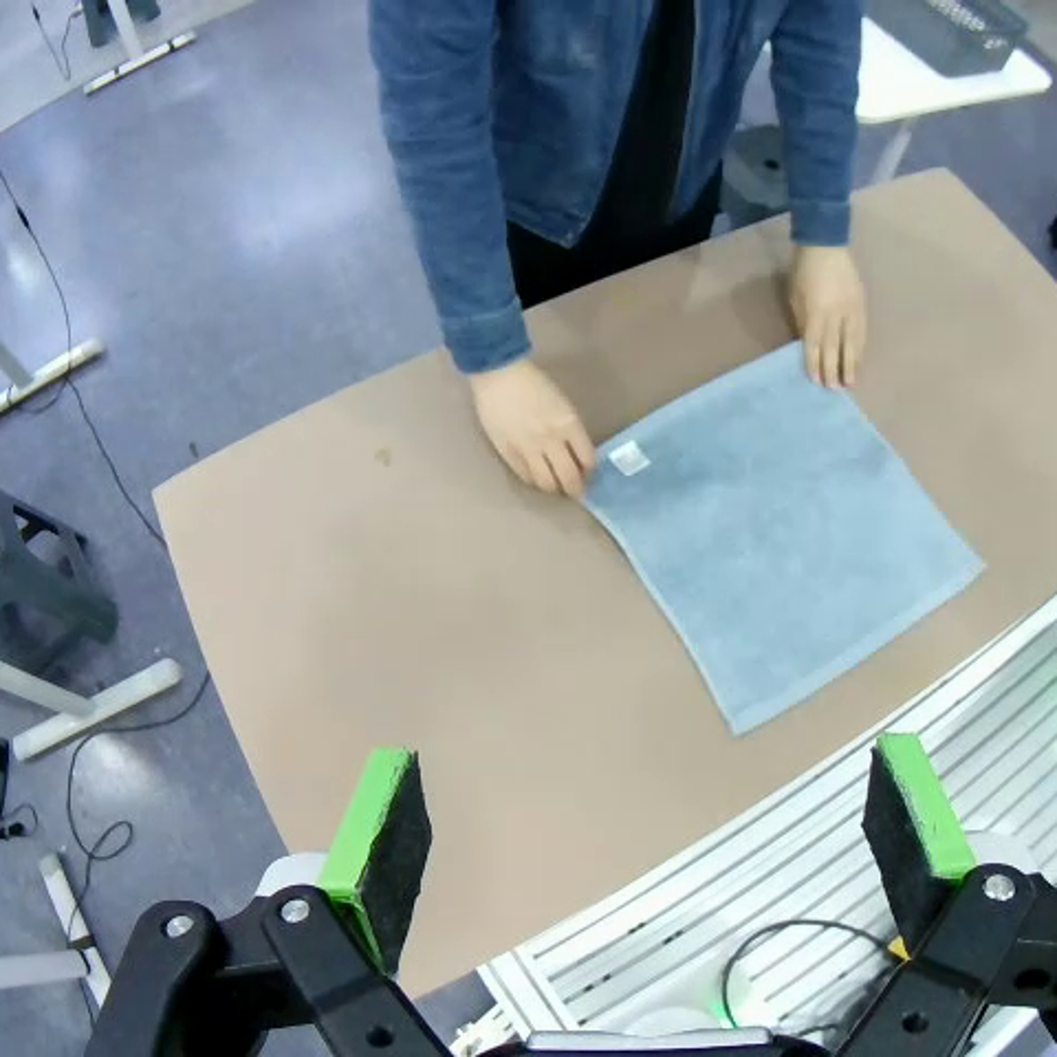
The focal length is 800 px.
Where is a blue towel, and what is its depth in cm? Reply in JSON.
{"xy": [771, 522], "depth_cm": 83.4}
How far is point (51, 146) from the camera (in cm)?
216.0
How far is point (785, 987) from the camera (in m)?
0.776
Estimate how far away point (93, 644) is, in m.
1.549
